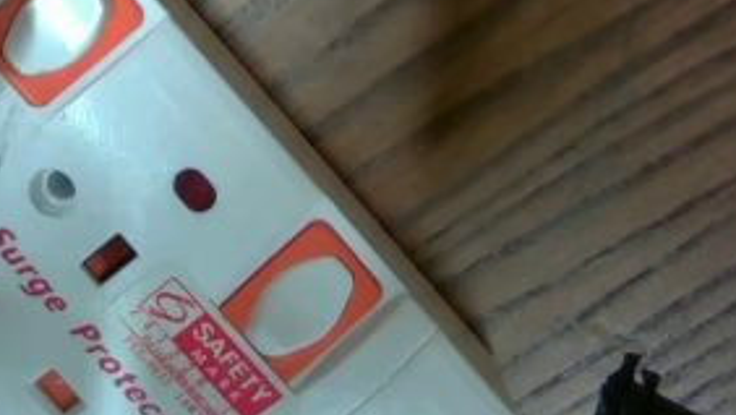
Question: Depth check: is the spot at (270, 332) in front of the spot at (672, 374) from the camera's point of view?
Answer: yes

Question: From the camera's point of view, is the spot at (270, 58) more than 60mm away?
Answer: yes

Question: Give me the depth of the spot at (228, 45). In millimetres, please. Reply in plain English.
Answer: It's about 139mm away.

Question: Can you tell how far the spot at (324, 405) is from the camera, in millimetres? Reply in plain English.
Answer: That's 131mm.

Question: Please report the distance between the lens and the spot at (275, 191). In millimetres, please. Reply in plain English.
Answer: Estimated at 125mm.

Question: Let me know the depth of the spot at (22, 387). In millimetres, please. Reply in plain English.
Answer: About 130mm.

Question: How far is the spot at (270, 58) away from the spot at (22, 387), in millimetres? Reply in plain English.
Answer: 67mm or so.

